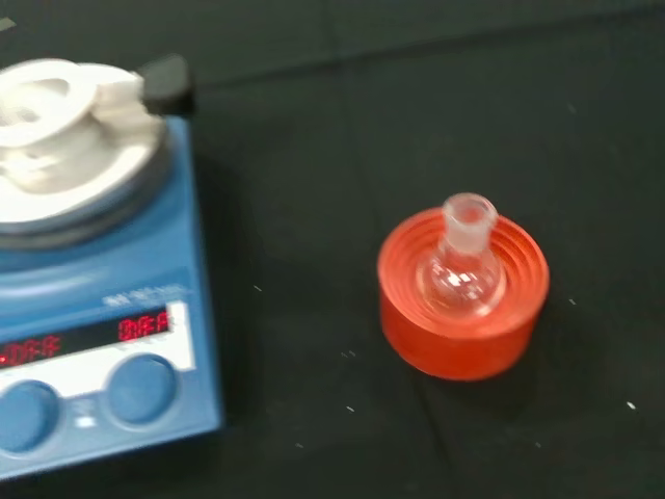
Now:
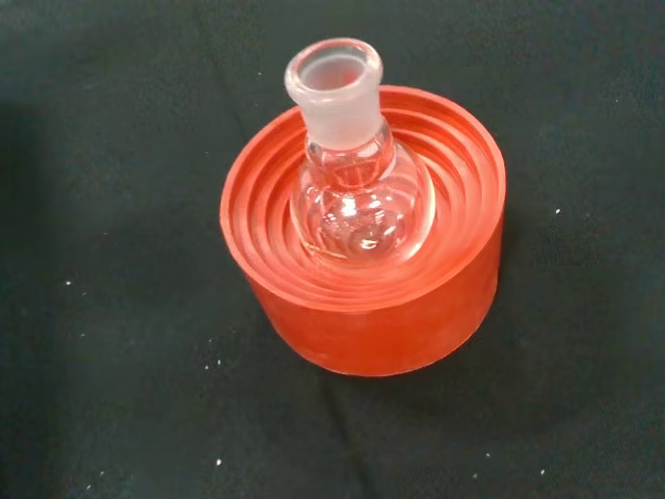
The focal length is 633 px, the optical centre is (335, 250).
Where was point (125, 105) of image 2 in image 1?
[295, 173]
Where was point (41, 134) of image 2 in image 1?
[236, 182]
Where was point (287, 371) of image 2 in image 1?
[394, 366]
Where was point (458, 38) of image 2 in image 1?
[525, 174]
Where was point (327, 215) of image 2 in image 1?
[441, 280]
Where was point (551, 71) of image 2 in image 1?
[582, 210]
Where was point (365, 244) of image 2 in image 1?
[458, 301]
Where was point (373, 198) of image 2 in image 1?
[469, 276]
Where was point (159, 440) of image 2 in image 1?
[314, 391]
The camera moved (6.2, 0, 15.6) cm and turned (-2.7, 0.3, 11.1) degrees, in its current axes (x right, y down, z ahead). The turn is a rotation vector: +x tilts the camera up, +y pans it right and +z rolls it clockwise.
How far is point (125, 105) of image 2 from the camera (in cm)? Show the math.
Match in image 1: (295, 173)
Lens distortion: small
With the camera's turn undone = (295, 173) rotated by (2.7, -0.3, -11.1) degrees = (274, 152)
Parallax in x = 274 - 125 = 149 px
Pixels from centre = 274 - 335 = -61 px
Depth = (focal length * move right - pixels from centre * move ahead) / parallax = (633 * 6.2 - (-61) * 15.6) / 149 = (3924.6 - (-951.6)) / 149 = 4876.2 / 149 = 32.7 cm
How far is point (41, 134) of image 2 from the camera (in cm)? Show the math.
Match in image 1: (236, 182)
Lens distortion: small
With the camera's turn undone = (236, 182) rotated by (2.7, -0.3, -11.1) degrees = (218, 173)
Parallax in x = 218 - 41 = 177 px
Pixels from centre = 218 - 335 = -117 px
Depth = (focal length * move right - pixels from centre * move ahead) / parallax = (633 * 6.2 - (-117) * 15.6) / 177 = (3924.6 - (-1825.2)) / 177 = 5749.8 / 177 = 32.5 cm
